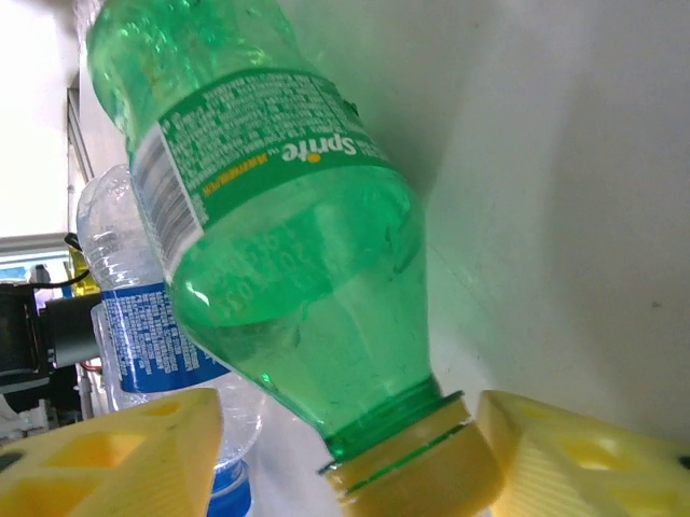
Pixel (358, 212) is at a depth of 7.4 centimeters.
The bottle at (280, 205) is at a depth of 7.2 centimeters.
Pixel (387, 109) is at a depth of 11.3 centimeters.
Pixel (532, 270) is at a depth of 8.8 centimeters.
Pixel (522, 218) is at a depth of 8.8 centimeters.
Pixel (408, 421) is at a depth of 7.1 centimeters.
